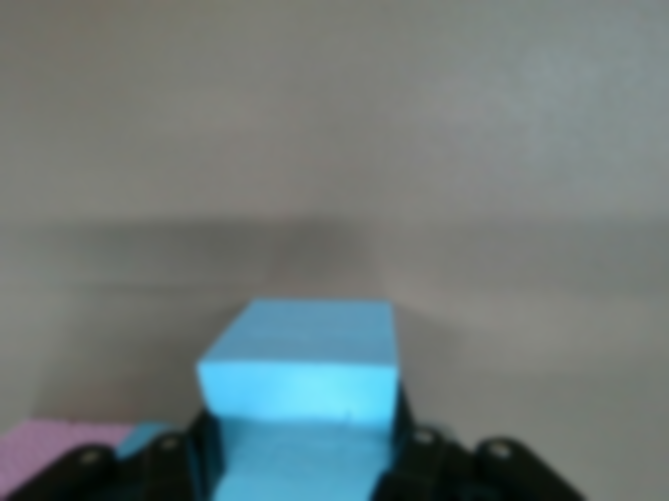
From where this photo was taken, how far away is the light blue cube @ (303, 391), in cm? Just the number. 12.1
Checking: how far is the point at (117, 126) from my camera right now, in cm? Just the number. 17.2
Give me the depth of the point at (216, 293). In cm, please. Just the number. 18.1
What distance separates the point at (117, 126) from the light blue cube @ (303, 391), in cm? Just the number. 13.7
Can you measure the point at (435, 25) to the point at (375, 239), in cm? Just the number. 8.6
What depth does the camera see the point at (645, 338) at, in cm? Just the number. 16.8
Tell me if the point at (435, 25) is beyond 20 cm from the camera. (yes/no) No.
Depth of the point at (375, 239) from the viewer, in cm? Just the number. 17.0
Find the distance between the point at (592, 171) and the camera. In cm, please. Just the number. 15.8
